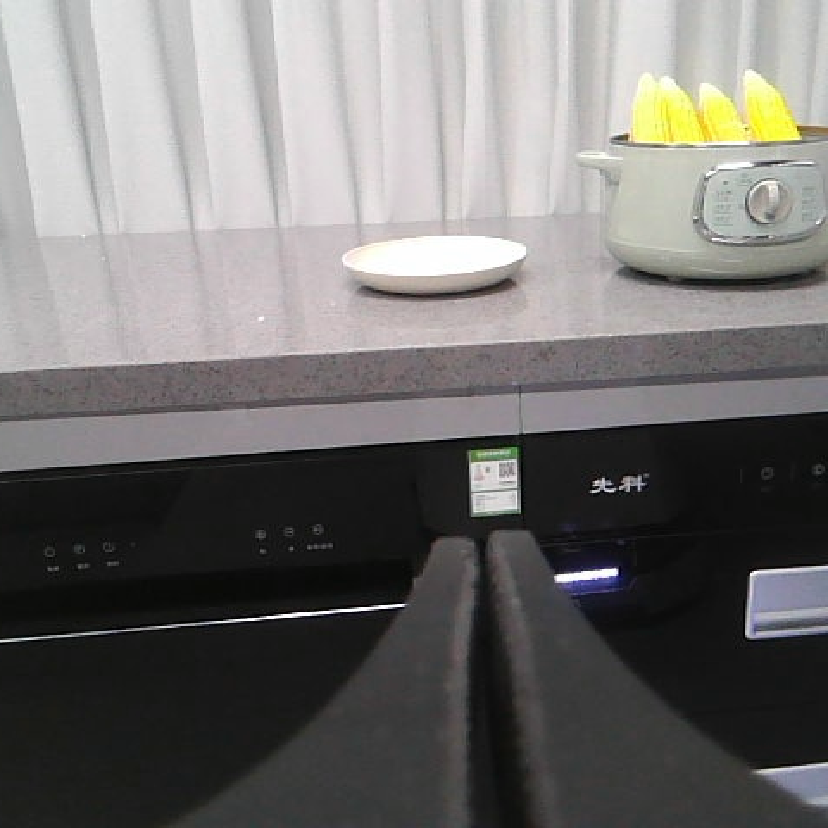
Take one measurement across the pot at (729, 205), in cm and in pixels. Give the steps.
Actual size ≈ 12.4 cm
Edge pixels: (726, 144), (733, 278)
Size in pixels = √((733 - 726)² + (278 - 144)²) = 134 px
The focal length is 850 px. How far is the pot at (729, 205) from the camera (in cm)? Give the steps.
Depth = focal length × actual size / size in pixels = 850 × 12.4 / 134 = 78.7 cm
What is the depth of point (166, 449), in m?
0.716
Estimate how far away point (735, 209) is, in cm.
78.7
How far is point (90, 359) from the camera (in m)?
0.699
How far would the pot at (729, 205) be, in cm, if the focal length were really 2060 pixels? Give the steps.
Depth = focal length × actual size / size in pixels = 2060 × 12.4 / 134 = 190.6 cm
